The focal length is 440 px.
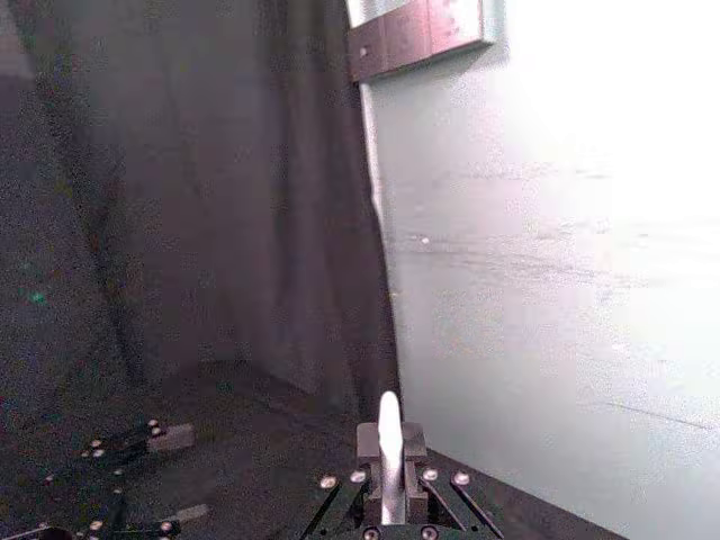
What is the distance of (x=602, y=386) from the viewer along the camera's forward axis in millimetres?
646

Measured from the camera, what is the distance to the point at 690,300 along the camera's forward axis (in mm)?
545

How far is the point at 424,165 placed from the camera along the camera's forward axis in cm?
77.8

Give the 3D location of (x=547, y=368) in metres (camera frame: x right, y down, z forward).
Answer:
(0.299, 0.156, 0.702)

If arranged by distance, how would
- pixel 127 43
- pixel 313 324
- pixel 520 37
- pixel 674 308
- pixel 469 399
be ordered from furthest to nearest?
pixel 313 324 → pixel 469 399 → pixel 127 43 → pixel 520 37 → pixel 674 308

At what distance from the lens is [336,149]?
821 mm

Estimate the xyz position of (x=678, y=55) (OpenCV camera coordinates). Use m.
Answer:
(0.364, -0.245, 0.500)

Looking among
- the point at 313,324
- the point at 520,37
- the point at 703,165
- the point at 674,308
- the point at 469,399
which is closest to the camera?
the point at 703,165

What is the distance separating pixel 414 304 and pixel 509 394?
237 millimetres

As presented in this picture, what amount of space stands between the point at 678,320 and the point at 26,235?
887mm

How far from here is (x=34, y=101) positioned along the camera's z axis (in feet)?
1.984

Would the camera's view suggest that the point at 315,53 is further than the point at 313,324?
No

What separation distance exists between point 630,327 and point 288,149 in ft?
2.024

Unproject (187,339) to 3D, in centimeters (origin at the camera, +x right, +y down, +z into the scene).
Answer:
(-30.9, 12.3, 79.4)

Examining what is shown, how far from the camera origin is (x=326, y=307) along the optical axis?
2.908 ft

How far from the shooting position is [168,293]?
76.1 centimetres

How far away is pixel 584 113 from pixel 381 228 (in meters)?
0.405

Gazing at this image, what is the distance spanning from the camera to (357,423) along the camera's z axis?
0.559 meters

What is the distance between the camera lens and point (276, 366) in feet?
2.869

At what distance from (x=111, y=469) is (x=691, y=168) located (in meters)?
0.660

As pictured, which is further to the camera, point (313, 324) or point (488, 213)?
point (313, 324)

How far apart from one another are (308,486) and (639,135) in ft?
1.861

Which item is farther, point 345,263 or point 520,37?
point 345,263
